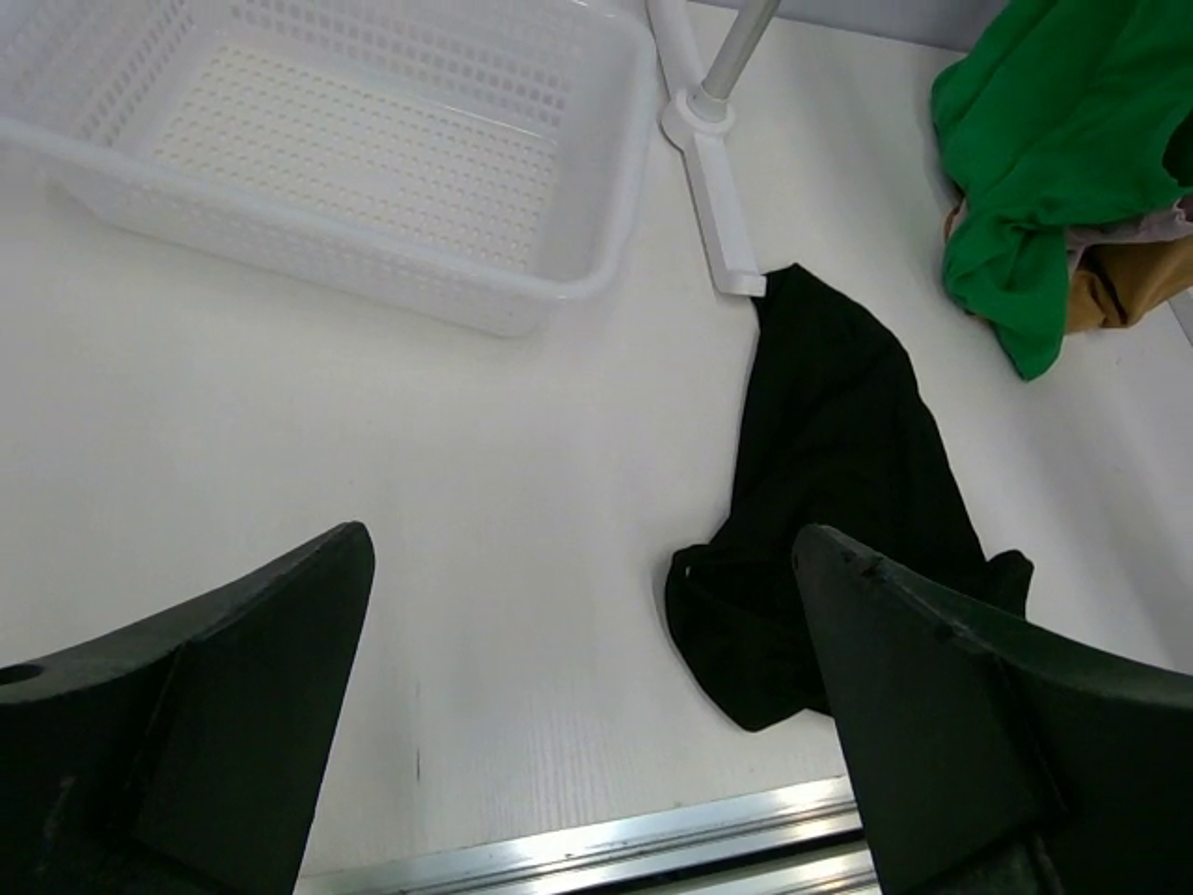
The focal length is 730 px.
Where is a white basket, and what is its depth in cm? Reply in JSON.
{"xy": [433, 157], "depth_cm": 53.0}
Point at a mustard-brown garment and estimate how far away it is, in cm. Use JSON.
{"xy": [1121, 280], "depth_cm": 62.7}
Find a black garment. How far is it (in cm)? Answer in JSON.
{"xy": [839, 448], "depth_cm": 48.7}
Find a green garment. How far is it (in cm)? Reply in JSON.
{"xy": [1057, 120], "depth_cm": 63.0}
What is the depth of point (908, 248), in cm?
64.2
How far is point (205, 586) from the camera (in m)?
0.373
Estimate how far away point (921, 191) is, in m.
0.684
